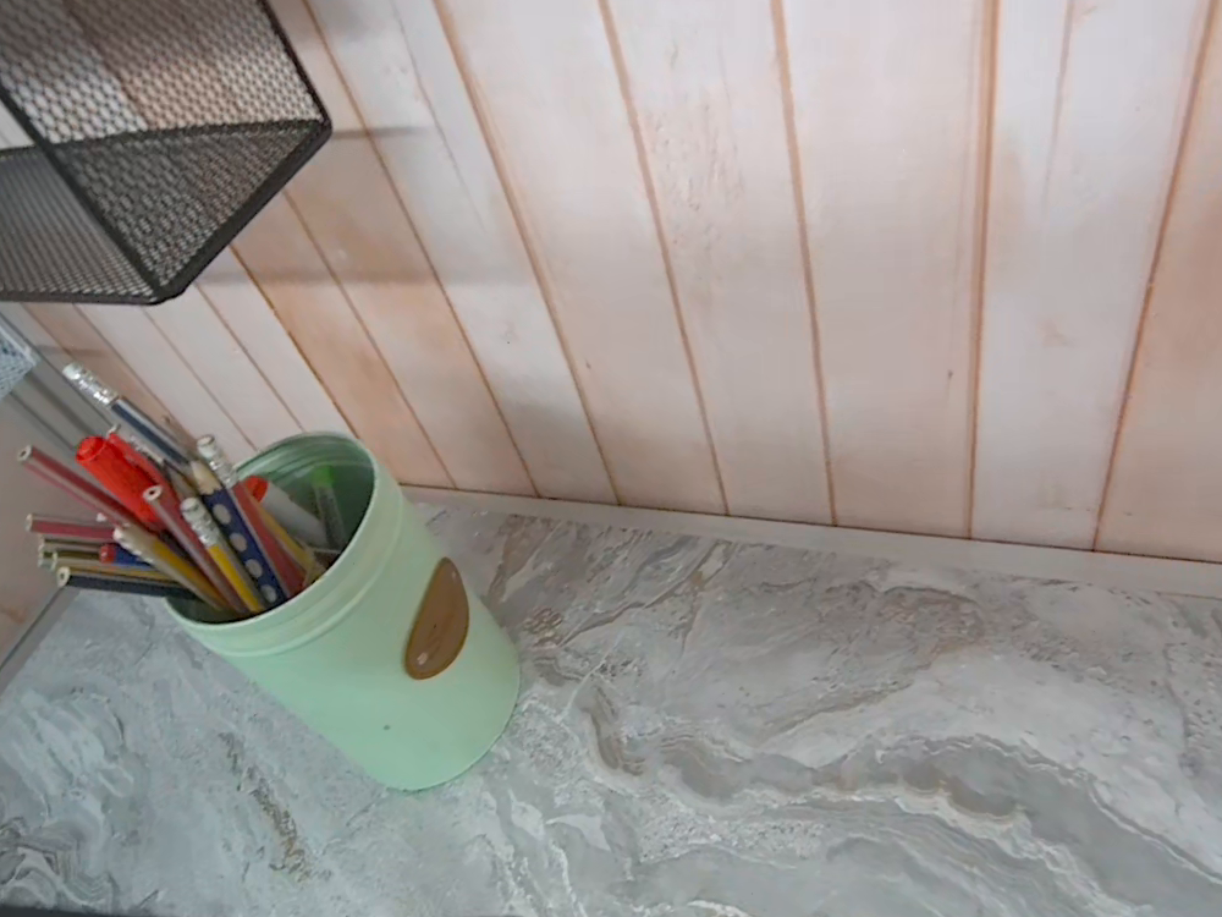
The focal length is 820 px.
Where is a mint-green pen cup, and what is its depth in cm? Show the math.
Pixel: (356, 654)
Opposite edges: (287, 707), (425, 530)
Span in pixels = √((425 − 287)² + (707 − 530)²) = 224 px
Real span ≈ 9.8 cm
Depth = focal length × real span ÷ span in pixels = 820 × 9.8 ÷ 224 = 35.9 cm
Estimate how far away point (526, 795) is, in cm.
43.7
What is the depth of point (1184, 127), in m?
0.276
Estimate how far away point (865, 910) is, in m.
0.360
